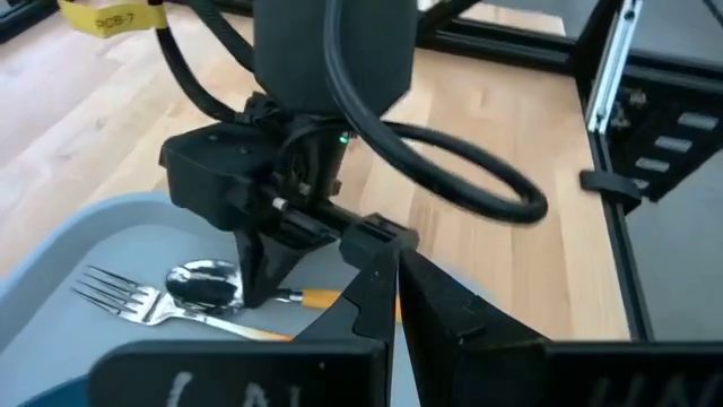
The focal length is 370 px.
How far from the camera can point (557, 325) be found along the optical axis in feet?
0.924

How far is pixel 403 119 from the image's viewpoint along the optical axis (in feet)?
1.370

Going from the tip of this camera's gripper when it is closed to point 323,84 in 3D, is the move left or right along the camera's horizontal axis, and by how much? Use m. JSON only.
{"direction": "left", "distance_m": 0.026}

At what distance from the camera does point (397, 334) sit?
0.266 metres

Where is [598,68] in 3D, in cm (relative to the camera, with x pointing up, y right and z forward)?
(17.3, 29.0, 45.0)

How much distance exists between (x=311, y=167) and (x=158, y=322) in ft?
0.545

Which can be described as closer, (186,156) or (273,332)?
(186,156)

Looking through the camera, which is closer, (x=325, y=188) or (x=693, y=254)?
(x=325, y=188)

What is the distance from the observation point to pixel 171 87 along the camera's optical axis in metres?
0.426

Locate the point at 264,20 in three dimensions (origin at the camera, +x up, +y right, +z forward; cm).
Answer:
(6.5, -3.5, 12.8)

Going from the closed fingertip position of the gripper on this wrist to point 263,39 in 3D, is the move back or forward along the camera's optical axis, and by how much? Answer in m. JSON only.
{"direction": "forward", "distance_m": 0.021}

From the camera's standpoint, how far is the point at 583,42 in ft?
1.501

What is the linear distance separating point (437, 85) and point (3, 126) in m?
0.476

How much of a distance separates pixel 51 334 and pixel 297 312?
0.170 meters

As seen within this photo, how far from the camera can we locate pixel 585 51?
0.460 m

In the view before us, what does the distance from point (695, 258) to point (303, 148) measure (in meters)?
1.653

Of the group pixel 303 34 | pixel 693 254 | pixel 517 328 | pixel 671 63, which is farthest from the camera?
pixel 693 254

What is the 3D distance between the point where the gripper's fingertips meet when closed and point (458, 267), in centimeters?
21.1

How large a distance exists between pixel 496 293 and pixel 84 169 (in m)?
0.391

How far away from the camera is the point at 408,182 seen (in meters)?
0.361

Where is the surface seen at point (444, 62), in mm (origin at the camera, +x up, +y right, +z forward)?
(196, 108, 494)

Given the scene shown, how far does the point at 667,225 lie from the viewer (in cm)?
137.6

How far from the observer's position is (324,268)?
0.958ft

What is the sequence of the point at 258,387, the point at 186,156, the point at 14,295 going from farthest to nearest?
1. the point at 14,295
2. the point at 186,156
3. the point at 258,387

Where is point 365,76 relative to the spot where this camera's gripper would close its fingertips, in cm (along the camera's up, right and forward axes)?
(6.8, -1.0, 2.6)

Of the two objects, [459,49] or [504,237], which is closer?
[504,237]

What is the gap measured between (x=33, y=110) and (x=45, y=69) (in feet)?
0.257
